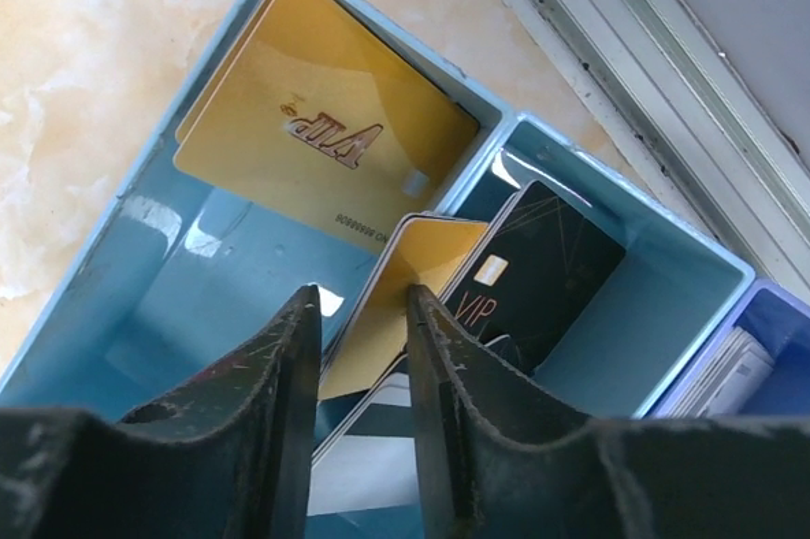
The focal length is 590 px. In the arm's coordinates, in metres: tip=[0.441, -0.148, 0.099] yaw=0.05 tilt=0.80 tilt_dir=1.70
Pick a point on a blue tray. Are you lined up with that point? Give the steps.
Blue tray: at (196, 294)
Spot straight below the gripper: (363, 296)
Error right in the picture ≈ -0.073 m
Error up in the picture ≈ -0.016 m
Picture right, in the arm's axes = (cos(yaw), sin(yaw)) = (cos(0.05), sin(0.05)) = (0.999, 0.050)
Picture up, in the arm's axes = (-sin(yaw), cos(yaw)) = (-0.050, 0.999)
Move = error right * picture right + error up * picture up = -0.073 * (0.999, 0.050) + (-0.016) * (-0.050, 0.999) = (-0.072, -0.020) m
Goal = tip + move = (0.441, -0.148) + (-0.072, -0.020) = (0.369, -0.168) m
Distance to move = sqrt((-0.072)^2 + (-0.020)^2) = 0.075 m
Lined up (within 0.02 m)? 0.075 >= 0.02, so no
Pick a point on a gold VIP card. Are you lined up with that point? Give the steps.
Gold VIP card: at (324, 122)
Spot straight below the gripper: (363, 296)
Error right in the picture ≈ -0.012 m
Error up in the picture ≈ 0.045 m
Picture right, in the arm's axes = (cos(yaw), sin(yaw)) = (cos(0.05), sin(0.05)) = (0.999, 0.050)
Picture up, in the arm's axes = (-sin(yaw), cos(yaw)) = (-0.050, 0.999)
Move = error right * picture right + error up * picture up = -0.012 * (0.999, 0.050) + 0.045 * (-0.050, 0.999) = (-0.014, 0.044) m
Goal = tip + move = (0.441, -0.148) + (-0.014, 0.044) = (0.427, -0.104) m
Distance to move = sqrt((-0.014)^2 + 0.044^2) = 0.046 m
Lined up (within 0.02 m)? 0.046 >= 0.02, so no
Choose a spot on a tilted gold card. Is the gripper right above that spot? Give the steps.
Tilted gold card: at (408, 279)
Spot straight below the gripper: (363, 296)
Error right in the picture ≈ 0.011 m
Error up in the picture ≈ 0.006 m
Picture right, in the arm's axes = (cos(yaw), sin(yaw)) = (cos(0.05), sin(0.05)) = (0.999, 0.050)
Picture up, in the arm's axes = (-sin(yaw), cos(yaw)) = (-0.050, 0.999)
Move = error right * picture right + error up * picture up = 0.011 * (0.999, 0.050) + 0.006 * (-0.050, 0.999) = (0.011, 0.007) m
Goal = tip + move = (0.441, -0.148) + (0.011, 0.007) = (0.452, -0.141) m
Distance to move = sqrt(0.011^2 + 0.007^2) = 0.013 m
Lined up (within 0.02 m)? 0.013 < 0.02, so yes
